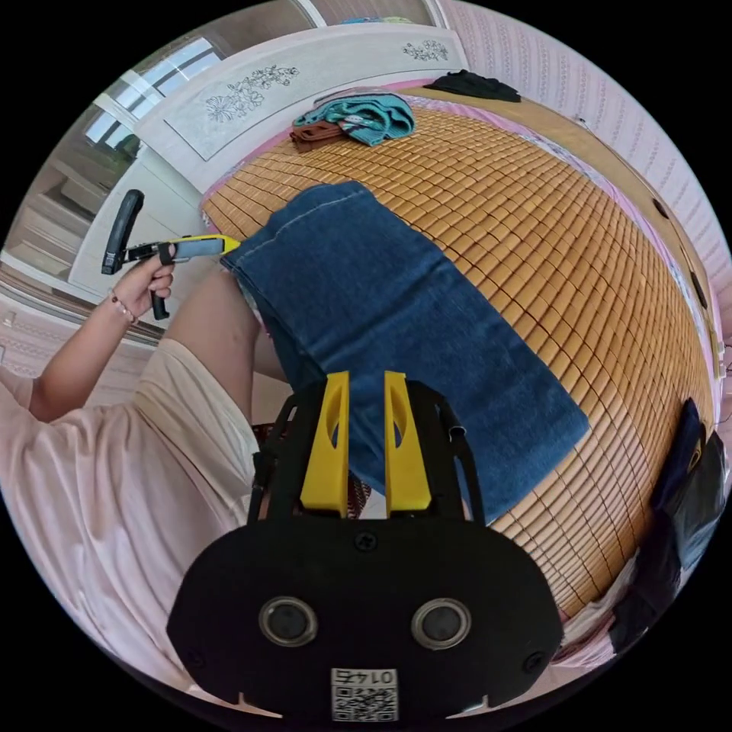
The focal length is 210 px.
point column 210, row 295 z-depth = 354mm.
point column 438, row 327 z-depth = 269mm.
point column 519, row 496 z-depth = 211mm.
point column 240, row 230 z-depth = 444mm.
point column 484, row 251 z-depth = 274mm.
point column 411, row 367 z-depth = 267mm.
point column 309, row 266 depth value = 319mm.
